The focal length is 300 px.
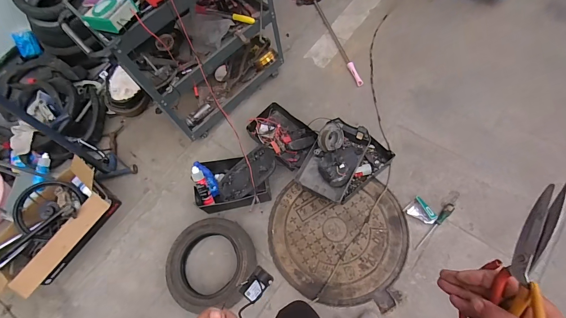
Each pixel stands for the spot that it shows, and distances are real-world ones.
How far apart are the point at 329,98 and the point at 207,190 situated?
781 millimetres

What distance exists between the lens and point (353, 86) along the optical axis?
1.60m

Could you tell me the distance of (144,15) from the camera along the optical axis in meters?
0.97

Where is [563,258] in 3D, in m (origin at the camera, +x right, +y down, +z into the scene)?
(1.176, 0.419, 1.261)

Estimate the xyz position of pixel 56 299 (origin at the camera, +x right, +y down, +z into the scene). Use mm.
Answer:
(-970, 605, 1292)

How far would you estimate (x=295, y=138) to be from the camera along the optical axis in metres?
1.48

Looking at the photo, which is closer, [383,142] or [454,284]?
[454,284]

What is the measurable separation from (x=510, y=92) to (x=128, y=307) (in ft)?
6.66

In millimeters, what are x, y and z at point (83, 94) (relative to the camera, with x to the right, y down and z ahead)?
(-1087, -351, 1637)

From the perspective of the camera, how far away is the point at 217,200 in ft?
4.54

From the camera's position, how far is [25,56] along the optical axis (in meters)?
1.77

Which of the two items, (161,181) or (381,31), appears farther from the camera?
(381,31)

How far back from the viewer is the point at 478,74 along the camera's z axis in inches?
61.95

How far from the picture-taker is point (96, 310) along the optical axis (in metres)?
1.25

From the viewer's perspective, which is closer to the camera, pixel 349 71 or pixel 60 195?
pixel 60 195

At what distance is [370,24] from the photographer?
68.66 inches

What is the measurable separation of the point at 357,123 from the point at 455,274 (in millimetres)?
1224

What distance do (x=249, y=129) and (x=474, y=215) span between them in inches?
43.31

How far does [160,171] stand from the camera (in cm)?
151.7

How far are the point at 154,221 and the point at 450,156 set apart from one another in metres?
1.41

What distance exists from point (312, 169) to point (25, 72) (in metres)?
1.72

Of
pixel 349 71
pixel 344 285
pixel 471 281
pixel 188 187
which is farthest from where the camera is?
pixel 349 71

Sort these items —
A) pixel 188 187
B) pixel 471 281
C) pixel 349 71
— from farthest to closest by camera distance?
1. pixel 349 71
2. pixel 188 187
3. pixel 471 281
